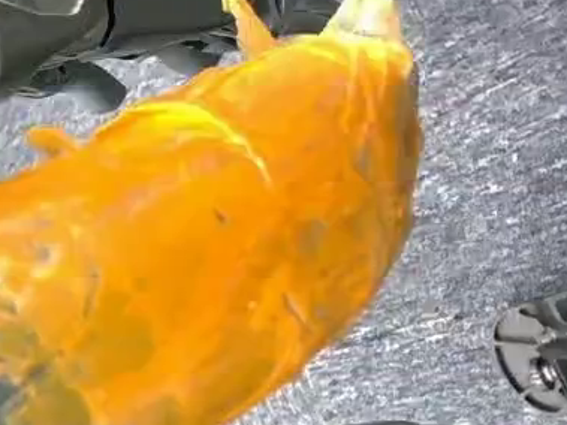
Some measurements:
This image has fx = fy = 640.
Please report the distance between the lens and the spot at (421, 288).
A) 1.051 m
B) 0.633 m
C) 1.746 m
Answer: B
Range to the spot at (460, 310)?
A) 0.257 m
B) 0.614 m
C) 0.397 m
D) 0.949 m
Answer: B
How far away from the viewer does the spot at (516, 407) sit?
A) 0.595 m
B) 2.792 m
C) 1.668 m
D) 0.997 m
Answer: A
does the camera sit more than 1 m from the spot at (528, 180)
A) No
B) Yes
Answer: A
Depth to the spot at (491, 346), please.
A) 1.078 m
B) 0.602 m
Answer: B
